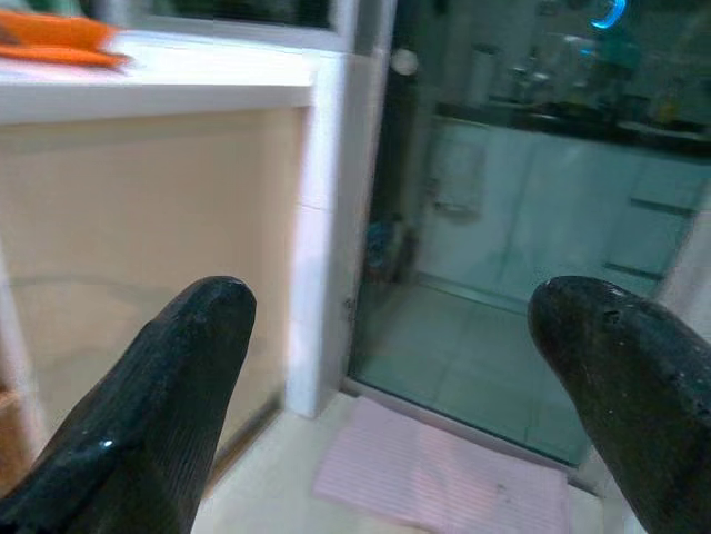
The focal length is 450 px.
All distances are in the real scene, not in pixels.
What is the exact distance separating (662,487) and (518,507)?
111.7 centimetres

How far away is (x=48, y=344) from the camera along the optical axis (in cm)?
49.9

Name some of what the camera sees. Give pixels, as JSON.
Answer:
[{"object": "green-tinted glass door", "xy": [523, 223]}]

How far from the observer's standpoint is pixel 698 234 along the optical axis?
2.655 ft

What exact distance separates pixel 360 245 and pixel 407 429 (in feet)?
1.69

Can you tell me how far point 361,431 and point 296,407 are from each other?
7.01 inches

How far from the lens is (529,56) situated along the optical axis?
896mm

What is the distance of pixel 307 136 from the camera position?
0.86m

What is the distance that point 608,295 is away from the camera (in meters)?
0.08

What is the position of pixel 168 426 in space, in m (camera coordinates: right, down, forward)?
(-0.026, 0.023, 0.063)

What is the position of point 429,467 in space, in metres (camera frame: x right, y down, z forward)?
(0.180, 0.495, 1.068)

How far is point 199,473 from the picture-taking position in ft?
0.25

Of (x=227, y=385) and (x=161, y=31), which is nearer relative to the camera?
(x=227, y=385)

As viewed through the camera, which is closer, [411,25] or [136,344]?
[136,344]

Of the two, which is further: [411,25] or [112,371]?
[411,25]

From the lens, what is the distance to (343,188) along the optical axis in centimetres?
89.7

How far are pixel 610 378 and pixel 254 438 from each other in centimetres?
107.6

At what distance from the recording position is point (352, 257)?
1010 millimetres
